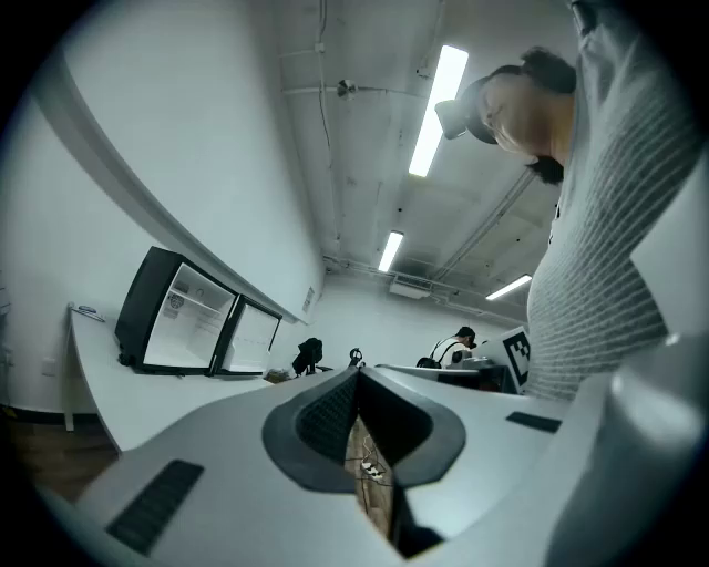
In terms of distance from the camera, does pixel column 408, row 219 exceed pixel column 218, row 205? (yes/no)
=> yes
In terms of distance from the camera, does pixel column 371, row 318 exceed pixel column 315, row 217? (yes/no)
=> yes
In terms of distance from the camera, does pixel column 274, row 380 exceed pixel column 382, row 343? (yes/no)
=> no
